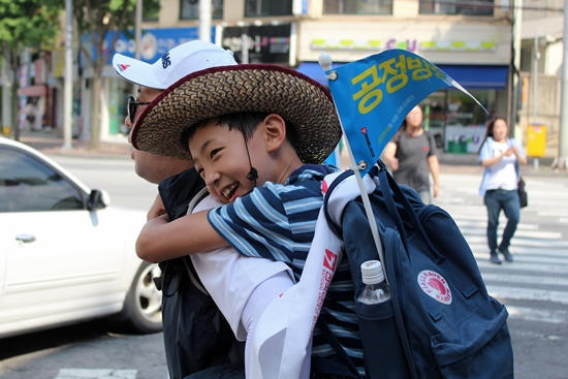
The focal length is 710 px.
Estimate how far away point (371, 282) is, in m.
1.360
